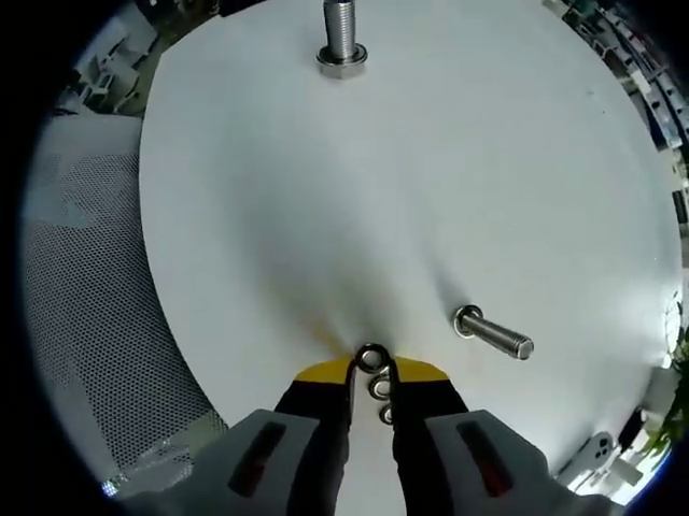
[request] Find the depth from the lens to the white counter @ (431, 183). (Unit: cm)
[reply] 12.4 cm
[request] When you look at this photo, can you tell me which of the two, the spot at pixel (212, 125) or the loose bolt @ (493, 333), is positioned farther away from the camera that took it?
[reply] The spot at pixel (212, 125)
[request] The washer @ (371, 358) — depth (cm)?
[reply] 11.9 cm
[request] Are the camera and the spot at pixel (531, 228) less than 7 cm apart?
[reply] Nope
